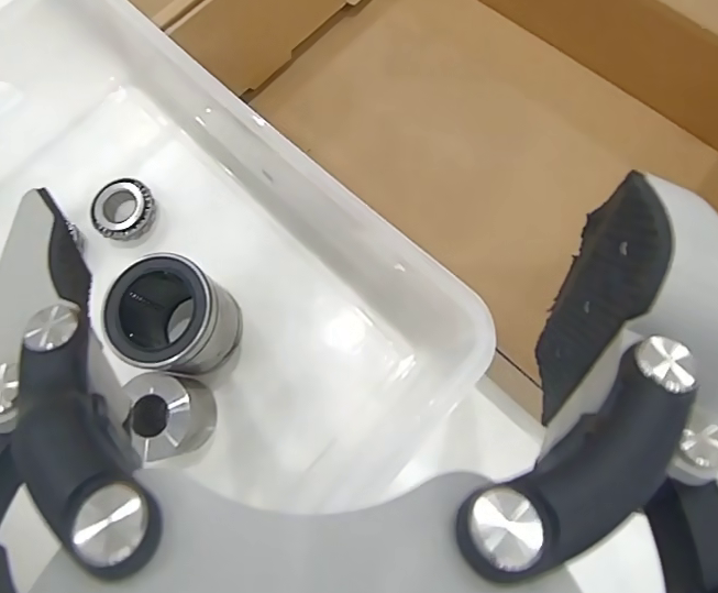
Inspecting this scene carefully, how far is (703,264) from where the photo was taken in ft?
0.268

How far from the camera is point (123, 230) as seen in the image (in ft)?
0.991

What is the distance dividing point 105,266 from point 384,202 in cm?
17.3

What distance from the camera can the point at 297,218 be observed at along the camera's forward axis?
302mm

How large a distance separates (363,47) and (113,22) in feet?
0.526

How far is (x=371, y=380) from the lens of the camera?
0.985 ft

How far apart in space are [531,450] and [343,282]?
0.129 meters

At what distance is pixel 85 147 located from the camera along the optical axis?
1.073 ft

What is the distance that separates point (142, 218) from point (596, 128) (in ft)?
0.936

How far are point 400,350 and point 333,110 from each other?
0.154 metres

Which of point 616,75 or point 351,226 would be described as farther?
point 616,75

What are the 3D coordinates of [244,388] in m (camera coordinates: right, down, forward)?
(-0.064, 0.049, 0.301)

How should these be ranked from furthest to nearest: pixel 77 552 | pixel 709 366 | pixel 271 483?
1. pixel 271 483
2. pixel 709 366
3. pixel 77 552

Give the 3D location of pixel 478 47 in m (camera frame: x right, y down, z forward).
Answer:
(0.081, -0.165, 0.330)

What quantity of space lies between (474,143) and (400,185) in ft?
0.179

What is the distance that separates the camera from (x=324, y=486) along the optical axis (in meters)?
0.292

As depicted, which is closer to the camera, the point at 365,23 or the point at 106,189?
the point at 106,189

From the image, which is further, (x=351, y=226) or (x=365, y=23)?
(x=365, y=23)

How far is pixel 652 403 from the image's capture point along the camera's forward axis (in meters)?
0.078

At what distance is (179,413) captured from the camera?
250mm

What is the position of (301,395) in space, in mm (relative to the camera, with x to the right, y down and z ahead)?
(-33, 52, 300)

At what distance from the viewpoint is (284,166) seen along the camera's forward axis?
23.5cm

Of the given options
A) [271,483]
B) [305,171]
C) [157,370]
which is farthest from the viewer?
[271,483]
